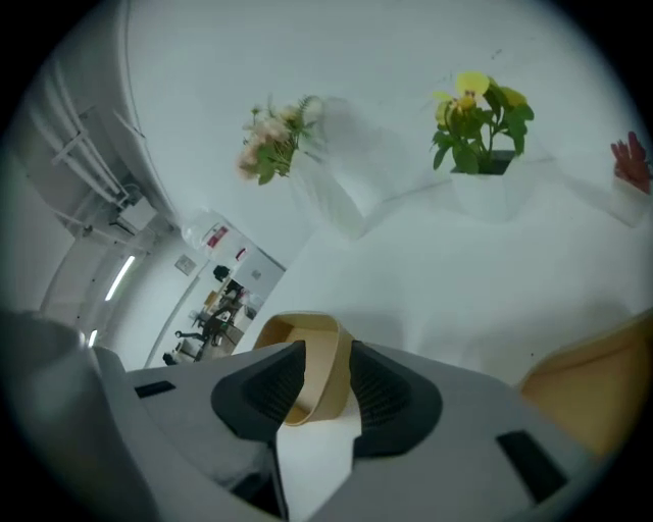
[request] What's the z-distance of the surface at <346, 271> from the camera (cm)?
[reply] About 27.9cm.
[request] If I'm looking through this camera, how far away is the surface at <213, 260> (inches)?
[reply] About 39.4in.
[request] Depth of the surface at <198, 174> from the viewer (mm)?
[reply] About 616mm.
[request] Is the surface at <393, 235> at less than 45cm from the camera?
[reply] Yes.
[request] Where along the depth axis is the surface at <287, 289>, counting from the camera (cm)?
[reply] About 39.4cm.
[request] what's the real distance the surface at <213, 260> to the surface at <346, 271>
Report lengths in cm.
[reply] About 115.0cm.
